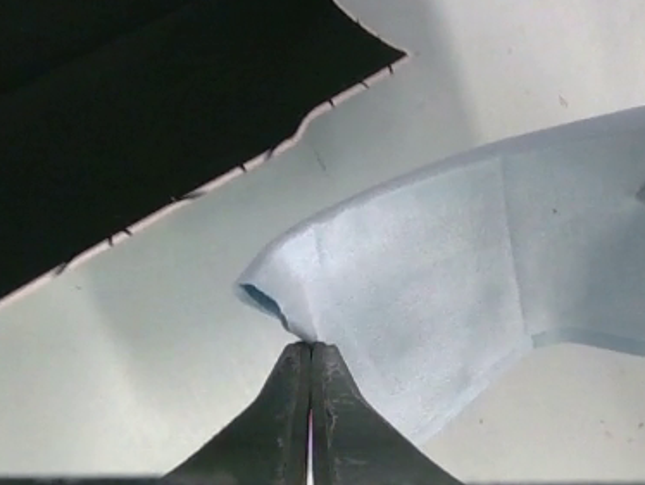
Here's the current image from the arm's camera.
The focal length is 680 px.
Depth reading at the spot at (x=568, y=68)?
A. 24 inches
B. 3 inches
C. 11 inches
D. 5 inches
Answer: C
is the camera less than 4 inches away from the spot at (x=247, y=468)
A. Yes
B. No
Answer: A
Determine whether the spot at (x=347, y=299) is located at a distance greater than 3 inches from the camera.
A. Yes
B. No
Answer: A
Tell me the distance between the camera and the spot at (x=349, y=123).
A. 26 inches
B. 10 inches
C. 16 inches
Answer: B
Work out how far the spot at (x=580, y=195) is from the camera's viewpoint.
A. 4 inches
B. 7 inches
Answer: B
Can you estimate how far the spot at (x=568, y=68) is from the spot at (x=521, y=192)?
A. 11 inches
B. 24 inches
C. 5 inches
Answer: C
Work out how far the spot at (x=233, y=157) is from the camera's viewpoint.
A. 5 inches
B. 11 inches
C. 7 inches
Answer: C
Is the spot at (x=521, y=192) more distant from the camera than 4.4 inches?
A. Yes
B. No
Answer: A
